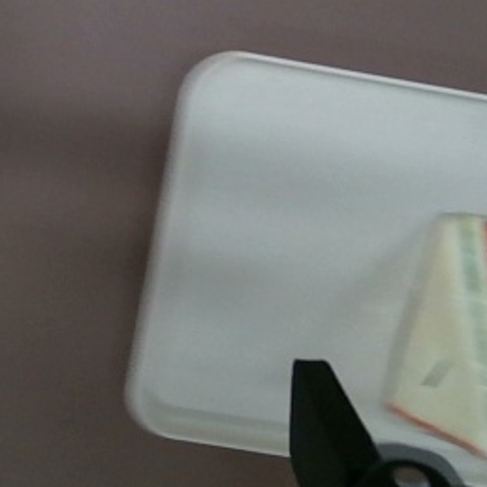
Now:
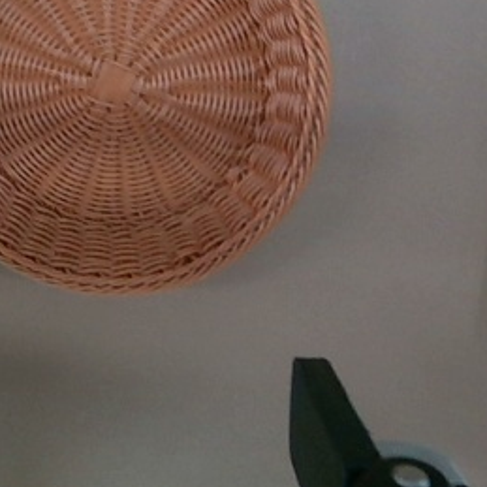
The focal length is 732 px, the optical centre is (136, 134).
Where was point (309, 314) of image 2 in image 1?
out of view
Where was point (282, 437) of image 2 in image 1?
out of view
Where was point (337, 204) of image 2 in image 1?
out of view
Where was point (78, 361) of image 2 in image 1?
out of view
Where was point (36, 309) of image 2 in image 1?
out of view
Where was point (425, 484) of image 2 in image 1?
on the gripper
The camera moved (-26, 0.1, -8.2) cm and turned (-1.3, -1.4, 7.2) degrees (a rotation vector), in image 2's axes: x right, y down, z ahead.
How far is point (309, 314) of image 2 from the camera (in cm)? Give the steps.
Match in image 1: out of view, so can't triangulate
Depth ≈ 58.4 cm
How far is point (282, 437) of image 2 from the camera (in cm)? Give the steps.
Match in image 1: out of view, so can't triangulate
Depth ≈ 60.8 cm
